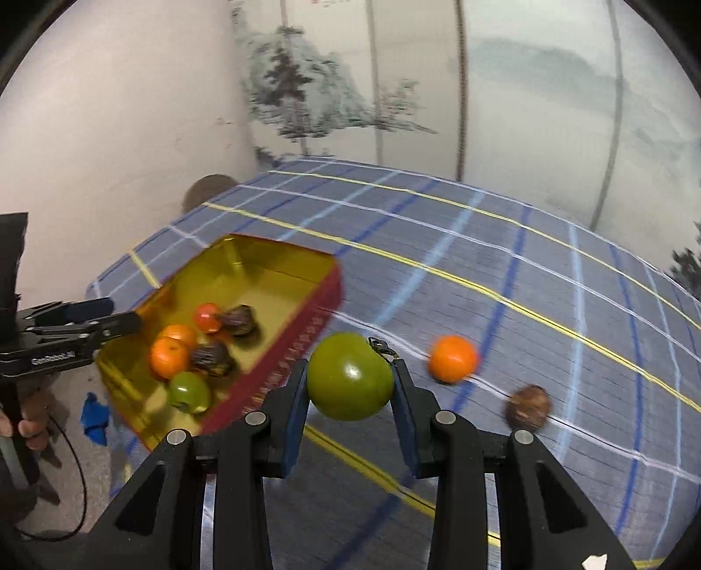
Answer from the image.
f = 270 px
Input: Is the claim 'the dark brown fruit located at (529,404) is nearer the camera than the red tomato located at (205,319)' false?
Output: No
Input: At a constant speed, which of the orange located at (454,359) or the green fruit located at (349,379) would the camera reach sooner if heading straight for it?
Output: The green fruit
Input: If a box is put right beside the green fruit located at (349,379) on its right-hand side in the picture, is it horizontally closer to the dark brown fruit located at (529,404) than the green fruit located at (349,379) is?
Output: Yes
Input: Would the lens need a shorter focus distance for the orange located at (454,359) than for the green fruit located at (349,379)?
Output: No
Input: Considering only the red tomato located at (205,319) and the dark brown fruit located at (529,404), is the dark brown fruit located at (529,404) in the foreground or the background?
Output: The foreground
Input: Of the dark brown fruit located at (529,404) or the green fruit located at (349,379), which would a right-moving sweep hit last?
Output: The dark brown fruit
